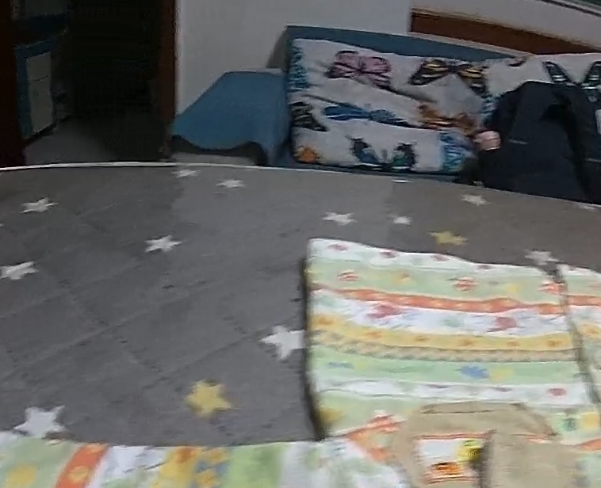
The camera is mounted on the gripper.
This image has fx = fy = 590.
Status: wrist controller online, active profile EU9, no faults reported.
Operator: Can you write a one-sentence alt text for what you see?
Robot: Colourful striped fabric lies on a grey star-print surface, with a blue sofa and butterfly-print cushions behind it.
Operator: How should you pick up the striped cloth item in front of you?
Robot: Pinch it gently by an edge and lift slowly, since it is soft and may fold or bunch up.
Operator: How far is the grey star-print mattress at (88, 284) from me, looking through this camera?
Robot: Seen from the camera, the grey star-print mattress at (88, 284) lies at a depth of 338 mm.
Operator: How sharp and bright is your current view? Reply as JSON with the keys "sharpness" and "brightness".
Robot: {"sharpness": "somewhat blurry", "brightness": "dim"}
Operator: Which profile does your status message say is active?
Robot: Profile EU9
